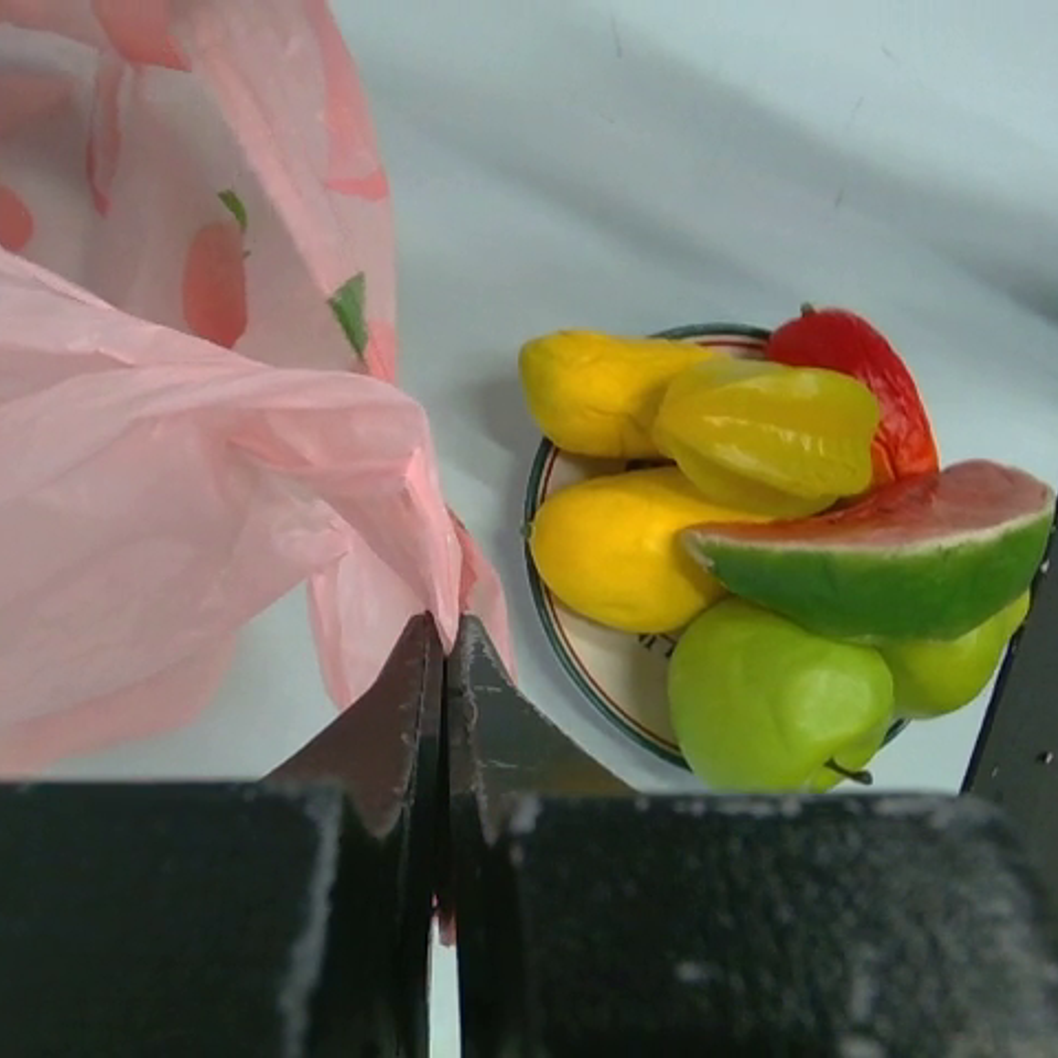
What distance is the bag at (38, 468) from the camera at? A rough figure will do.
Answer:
22 cm
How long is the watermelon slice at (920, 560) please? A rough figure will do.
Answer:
10 cm
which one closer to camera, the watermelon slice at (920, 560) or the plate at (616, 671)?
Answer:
The watermelon slice
